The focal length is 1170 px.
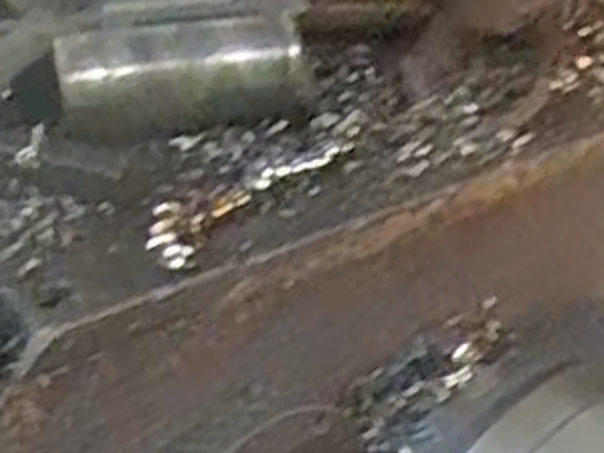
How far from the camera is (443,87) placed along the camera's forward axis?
549mm

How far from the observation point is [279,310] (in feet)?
1.551

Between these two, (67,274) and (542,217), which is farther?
(542,217)

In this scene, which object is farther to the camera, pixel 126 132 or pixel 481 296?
pixel 481 296

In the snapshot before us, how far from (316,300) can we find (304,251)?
2.7 cm

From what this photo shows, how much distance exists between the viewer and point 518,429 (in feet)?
1.553

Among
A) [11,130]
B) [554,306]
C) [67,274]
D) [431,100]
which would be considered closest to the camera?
[67,274]

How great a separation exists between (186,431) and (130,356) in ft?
0.185

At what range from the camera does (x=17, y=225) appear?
0.458 meters

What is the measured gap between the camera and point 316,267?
1.554 ft

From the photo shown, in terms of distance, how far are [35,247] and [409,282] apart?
6.50 inches

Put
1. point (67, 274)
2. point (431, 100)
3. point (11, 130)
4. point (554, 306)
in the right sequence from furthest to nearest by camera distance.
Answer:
point (554, 306) → point (431, 100) → point (11, 130) → point (67, 274)

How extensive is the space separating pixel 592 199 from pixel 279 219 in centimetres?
18.7

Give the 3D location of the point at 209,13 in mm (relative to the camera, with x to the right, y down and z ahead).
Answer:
(-42, -96, 526)

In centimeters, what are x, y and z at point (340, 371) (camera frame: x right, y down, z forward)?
(1.7, 6.3, 51.3)

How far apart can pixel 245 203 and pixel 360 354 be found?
0.091 m

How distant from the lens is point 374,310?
507 millimetres

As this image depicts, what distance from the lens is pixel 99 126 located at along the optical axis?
49.2 centimetres

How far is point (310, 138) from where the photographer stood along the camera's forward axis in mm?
528

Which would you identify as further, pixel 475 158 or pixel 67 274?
pixel 475 158

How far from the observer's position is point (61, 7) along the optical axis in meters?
0.532

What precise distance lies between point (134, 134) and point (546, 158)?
0.612 feet

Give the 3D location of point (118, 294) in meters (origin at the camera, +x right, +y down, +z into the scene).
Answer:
(-0.068, 0.025, 0.428)
